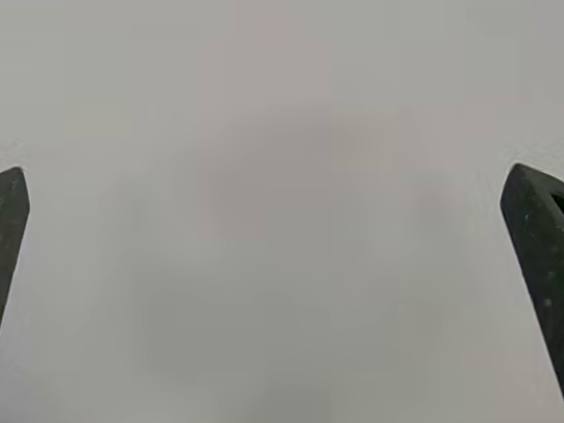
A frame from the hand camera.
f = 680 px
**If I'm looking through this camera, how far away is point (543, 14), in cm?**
22.0 centimeters

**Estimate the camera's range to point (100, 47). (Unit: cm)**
24.7 centimeters

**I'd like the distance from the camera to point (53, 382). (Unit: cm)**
30.8 centimeters

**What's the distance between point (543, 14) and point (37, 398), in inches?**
10.5 inches

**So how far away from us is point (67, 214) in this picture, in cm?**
27.4 centimeters

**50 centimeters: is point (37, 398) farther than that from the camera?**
No

